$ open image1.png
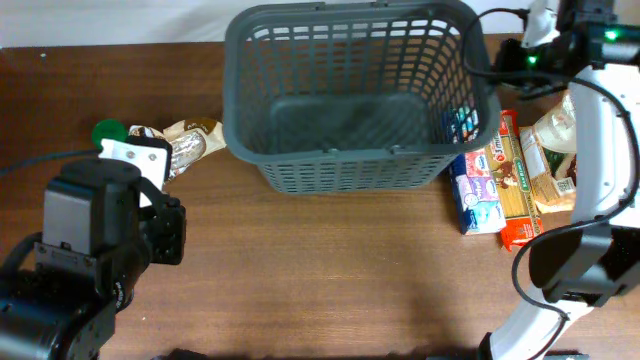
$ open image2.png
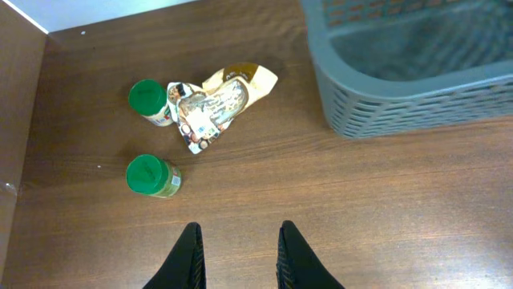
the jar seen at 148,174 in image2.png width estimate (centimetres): 6.4
